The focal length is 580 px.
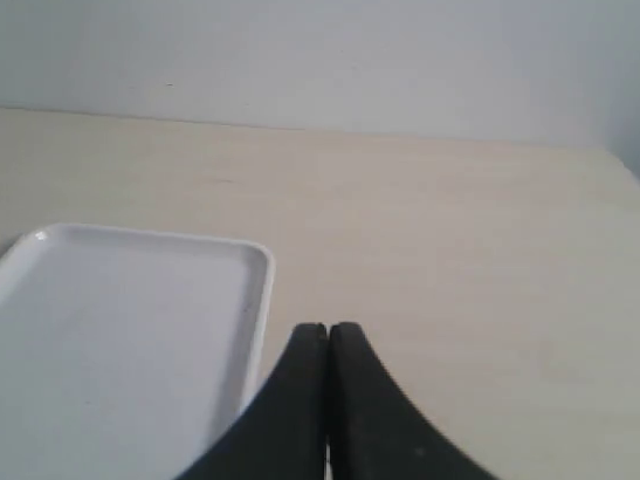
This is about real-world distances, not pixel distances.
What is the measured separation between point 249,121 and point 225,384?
40.8 cm

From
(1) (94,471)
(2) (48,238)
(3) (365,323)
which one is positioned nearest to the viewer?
(1) (94,471)

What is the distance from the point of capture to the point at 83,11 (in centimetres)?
60.7

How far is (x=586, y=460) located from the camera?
350mm

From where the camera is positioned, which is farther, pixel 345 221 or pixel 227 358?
pixel 345 221

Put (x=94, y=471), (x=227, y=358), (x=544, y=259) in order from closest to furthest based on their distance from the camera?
(x=94, y=471) → (x=227, y=358) → (x=544, y=259)

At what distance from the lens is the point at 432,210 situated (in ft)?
1.871

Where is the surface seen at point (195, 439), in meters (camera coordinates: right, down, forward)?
(-0.068, 0.109, 0.327)

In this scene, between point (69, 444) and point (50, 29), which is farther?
point (50, 29)

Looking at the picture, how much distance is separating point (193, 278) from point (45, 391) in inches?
5.16

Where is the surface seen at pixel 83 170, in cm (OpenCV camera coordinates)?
(-23.1, -6.8, 56.5)

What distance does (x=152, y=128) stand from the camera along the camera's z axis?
2.187 ft

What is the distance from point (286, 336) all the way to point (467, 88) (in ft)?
1.357

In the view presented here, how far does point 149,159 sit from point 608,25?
519 mm

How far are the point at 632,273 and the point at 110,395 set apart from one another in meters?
0.439

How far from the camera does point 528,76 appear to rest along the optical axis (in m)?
0.663

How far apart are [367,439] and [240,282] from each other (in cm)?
37.1

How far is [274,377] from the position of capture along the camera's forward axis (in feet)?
0.308

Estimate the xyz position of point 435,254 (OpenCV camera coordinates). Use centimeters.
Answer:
(10.2, 1.3, 50.7)

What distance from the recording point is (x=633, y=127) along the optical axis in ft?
2.324

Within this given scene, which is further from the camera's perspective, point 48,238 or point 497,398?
point 48,238

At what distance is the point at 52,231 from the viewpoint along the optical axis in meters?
0.461

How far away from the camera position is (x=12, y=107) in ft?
2.215
